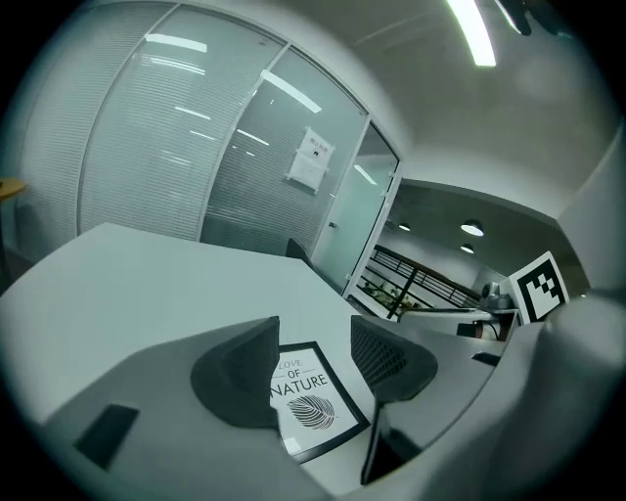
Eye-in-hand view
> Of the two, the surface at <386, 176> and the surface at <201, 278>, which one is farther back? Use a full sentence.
When the surface at <386, 176> and the surface at <201, 278> are compared by camera distance, the farther is the surface at <386, 176>.
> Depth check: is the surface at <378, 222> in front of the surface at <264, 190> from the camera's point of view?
no
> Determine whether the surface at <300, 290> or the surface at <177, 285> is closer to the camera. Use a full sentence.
The nearer to the camera, of the surface at <300, 290> and the surface at <177, 285>, is the surface at <177, 285>.
